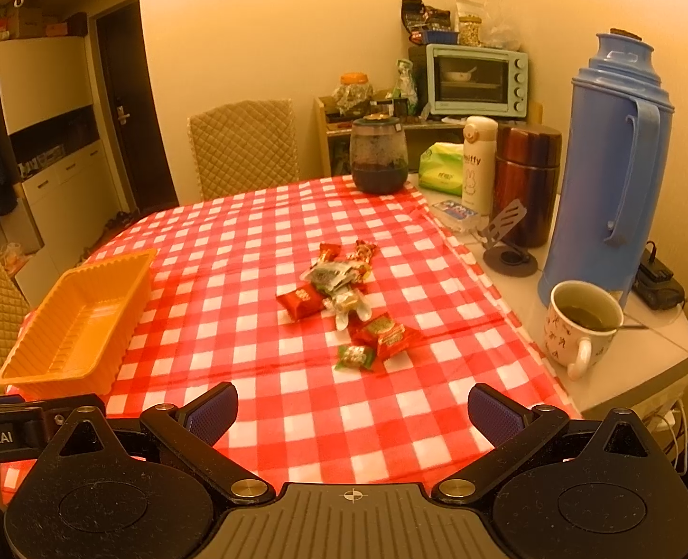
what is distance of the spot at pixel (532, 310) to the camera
0.412 m
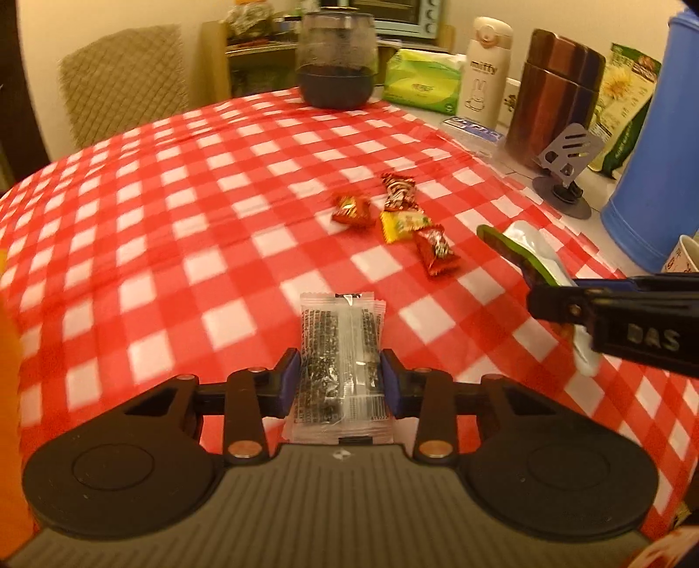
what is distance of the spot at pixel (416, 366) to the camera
0.177 m
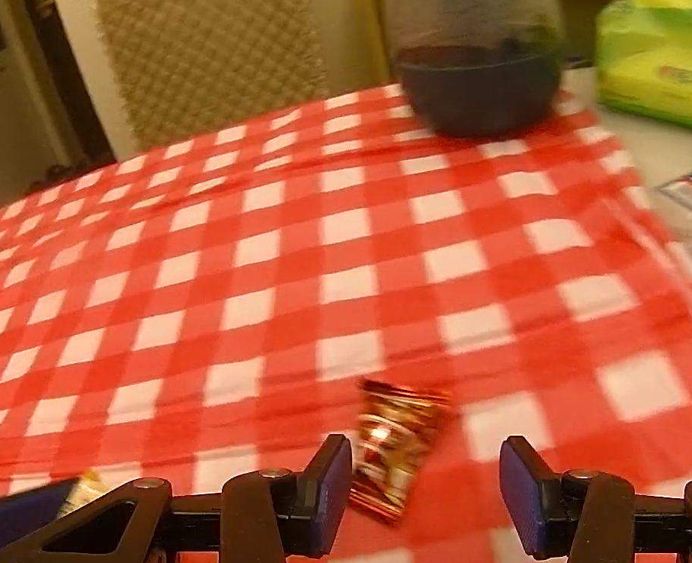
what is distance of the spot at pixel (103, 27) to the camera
0.984 m
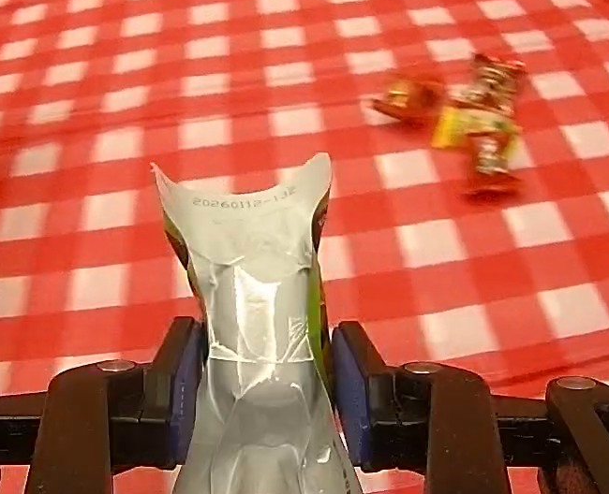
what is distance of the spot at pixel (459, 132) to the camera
0.384 m
